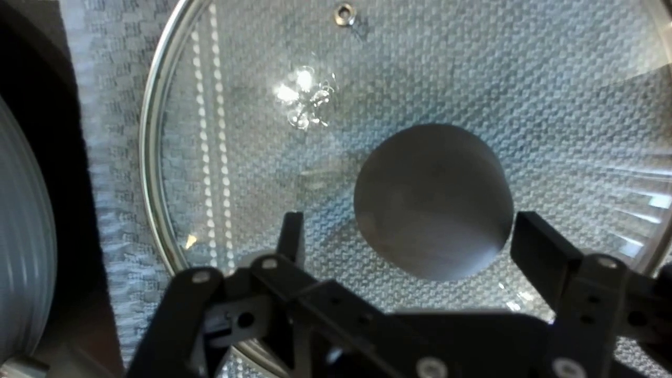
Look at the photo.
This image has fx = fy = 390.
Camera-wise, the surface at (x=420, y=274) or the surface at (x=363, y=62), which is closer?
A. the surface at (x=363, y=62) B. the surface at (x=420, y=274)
B. the surface at (x=420, y=274)

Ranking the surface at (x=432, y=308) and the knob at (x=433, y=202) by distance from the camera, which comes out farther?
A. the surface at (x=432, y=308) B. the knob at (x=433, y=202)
A. the surface at (x=432, y=308)

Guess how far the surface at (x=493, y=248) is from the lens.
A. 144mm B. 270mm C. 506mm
A. 144mm

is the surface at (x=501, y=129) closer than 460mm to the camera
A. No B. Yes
B. Yes

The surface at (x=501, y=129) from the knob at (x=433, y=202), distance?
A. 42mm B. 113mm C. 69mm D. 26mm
C. 69mm

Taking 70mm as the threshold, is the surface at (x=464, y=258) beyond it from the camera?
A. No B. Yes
B. Yes

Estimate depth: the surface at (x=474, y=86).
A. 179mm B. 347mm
A. 179mm

